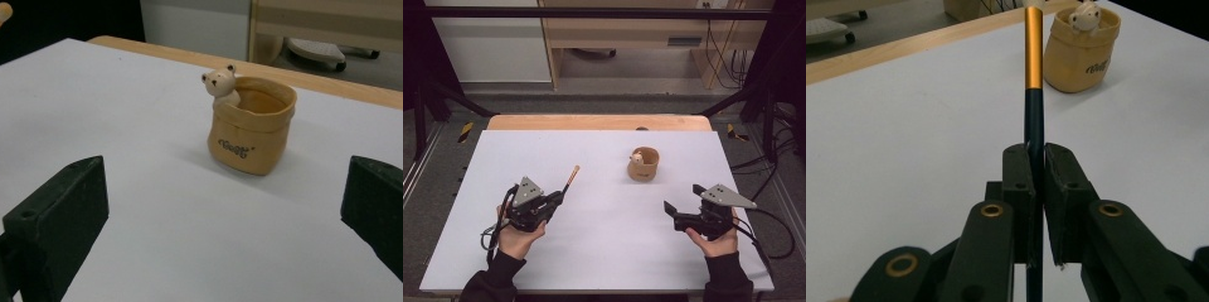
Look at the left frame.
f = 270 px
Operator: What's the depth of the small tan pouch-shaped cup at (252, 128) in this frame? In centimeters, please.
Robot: Its depth is about 24.3 centimeters.
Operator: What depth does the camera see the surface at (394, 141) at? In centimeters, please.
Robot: The depth is 31.3 centimeters.
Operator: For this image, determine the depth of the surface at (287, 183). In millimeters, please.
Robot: Looks like 274 millimeters.
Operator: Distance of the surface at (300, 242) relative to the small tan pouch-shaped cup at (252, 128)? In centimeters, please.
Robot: Approximately 10.3 centimeters.
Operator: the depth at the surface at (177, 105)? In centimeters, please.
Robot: About 39.4 centimeters from the camera.
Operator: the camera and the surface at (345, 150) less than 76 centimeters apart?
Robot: yes
